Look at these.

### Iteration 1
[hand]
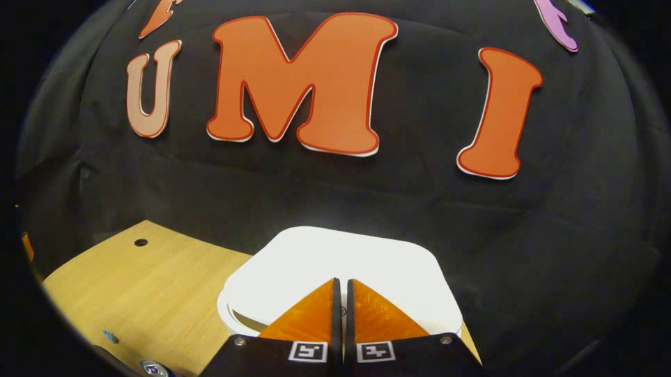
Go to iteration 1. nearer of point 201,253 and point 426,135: point 426,135
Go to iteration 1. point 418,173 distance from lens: 38 centimetres

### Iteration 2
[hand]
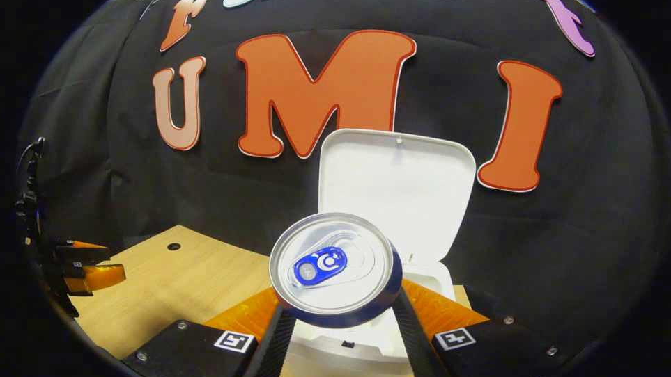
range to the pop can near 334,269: 9 centimetres
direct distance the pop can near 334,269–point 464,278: 58 centimetres

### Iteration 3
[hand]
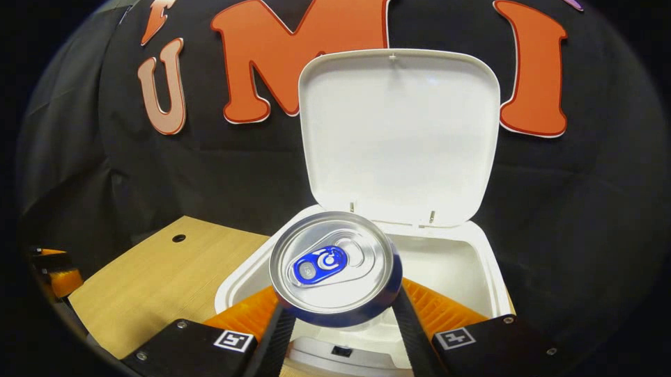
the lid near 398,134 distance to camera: 19 centimetres
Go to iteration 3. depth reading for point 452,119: 16 centimetres

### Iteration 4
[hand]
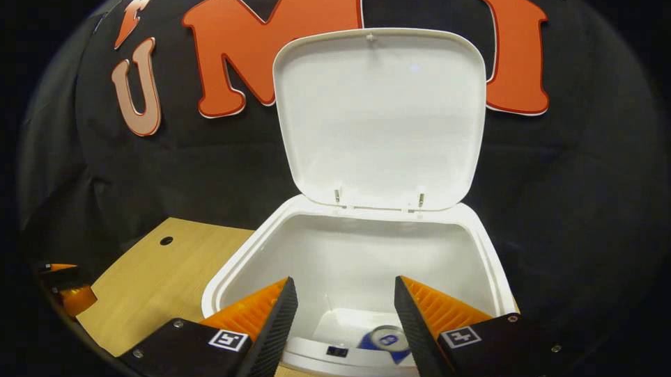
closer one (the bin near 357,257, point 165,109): the bin near 357,257
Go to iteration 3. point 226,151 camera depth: 45 centimetres

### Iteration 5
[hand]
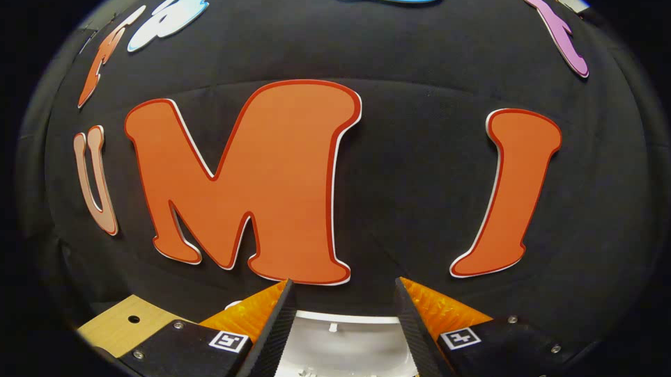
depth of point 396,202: 24 centimetres
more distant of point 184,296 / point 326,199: point 184,296
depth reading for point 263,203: 24 centimetres
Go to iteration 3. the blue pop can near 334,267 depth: 10 centimetres
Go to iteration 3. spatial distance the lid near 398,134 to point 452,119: 5 centimetres

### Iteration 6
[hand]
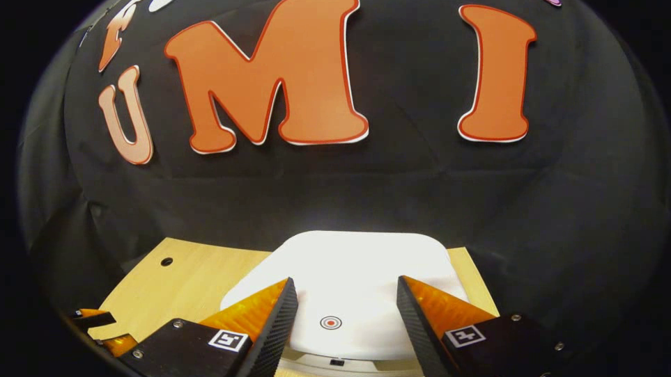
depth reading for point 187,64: 26 centimetres
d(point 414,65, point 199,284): 71 centimetres
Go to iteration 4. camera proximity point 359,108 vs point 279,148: point 359,108
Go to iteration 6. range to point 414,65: 26 centimetres
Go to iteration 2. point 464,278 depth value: 49 centimetres
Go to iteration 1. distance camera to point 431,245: 44 centimetres
